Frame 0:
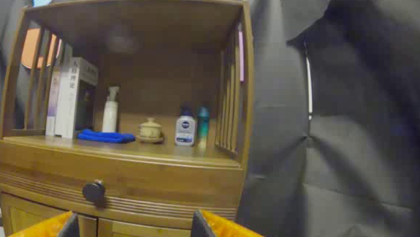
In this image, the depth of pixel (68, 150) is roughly 406 millimetres.
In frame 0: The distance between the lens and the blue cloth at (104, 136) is 616 millimetres.
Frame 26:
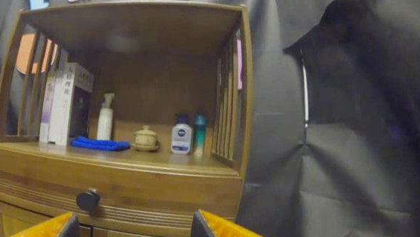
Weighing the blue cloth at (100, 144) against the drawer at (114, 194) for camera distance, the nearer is the drawer.
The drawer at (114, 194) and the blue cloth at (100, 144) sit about 261 millimetres from each other.
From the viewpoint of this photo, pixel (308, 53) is 1024 millimetres away.
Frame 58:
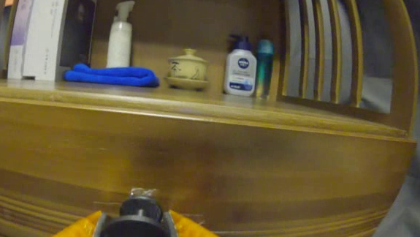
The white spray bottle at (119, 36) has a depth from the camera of 402 millimetres.
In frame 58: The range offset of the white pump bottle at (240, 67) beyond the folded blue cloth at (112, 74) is 143 millimetres.
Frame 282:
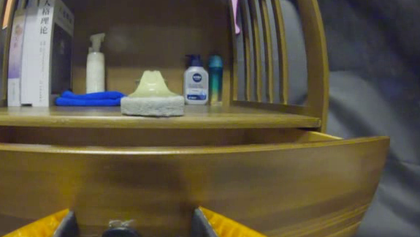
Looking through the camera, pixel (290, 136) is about 331 millimetres away.
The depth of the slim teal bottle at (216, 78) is 604 millimetres.
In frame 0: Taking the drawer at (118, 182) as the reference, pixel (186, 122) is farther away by 342 millimetres.
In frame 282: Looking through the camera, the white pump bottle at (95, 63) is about 488 millimetres away.
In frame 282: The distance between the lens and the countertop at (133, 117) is 234 millimetres.
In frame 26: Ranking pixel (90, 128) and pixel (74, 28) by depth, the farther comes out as pixel (90, 128).
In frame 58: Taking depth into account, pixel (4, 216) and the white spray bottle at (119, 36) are 397 millimetres apart.
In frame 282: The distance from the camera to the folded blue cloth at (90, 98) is 404 millimetres.
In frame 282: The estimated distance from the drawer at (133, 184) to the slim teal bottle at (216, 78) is 504 millimetres.
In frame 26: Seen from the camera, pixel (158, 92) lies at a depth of 764 millimetres.
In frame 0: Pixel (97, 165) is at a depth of 406 millimetres.
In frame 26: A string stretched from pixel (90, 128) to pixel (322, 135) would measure 903 millimetres.
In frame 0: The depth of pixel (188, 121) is 751 millimetres.
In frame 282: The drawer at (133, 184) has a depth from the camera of 131 millimetres.
